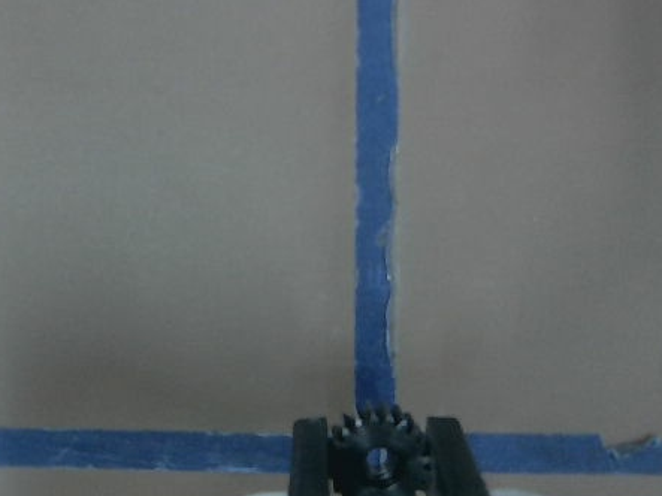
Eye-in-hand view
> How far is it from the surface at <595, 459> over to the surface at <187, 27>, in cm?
14.3 centimeters
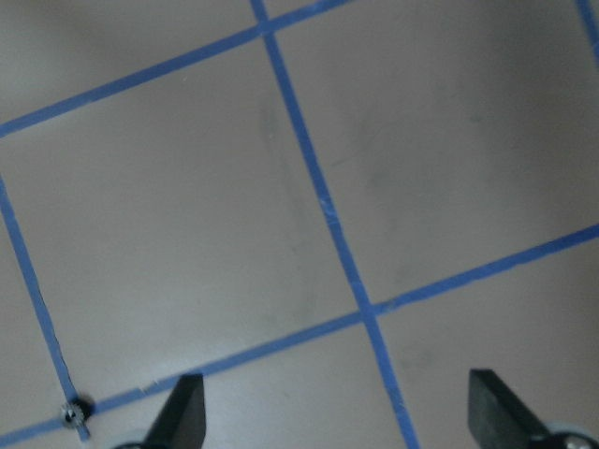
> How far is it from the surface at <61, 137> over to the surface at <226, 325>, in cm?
19.9 centimeters
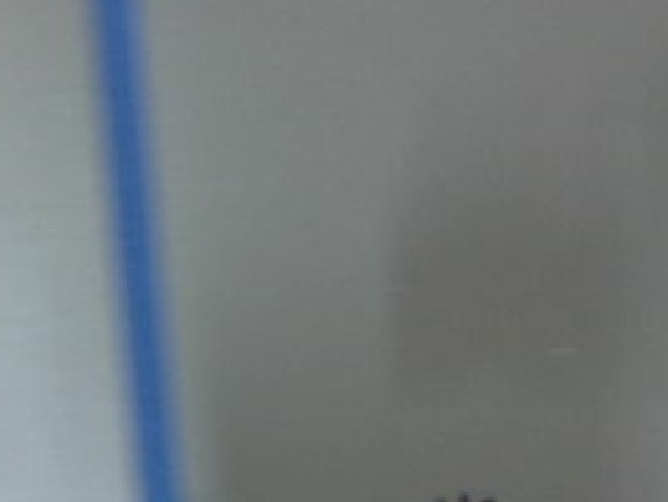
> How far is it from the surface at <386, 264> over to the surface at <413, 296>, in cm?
0.9 centimeters
